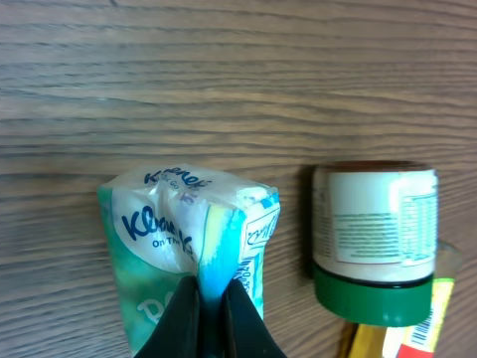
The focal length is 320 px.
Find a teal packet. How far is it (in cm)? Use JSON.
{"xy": [191, 217], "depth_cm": 9.0}
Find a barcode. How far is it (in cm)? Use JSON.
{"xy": [416, 334], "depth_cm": 21.5}
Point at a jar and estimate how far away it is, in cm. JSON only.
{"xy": [375, 225], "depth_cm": 16.5}
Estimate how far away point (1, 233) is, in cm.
13.5
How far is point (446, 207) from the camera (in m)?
0.30
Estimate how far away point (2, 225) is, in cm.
13.5
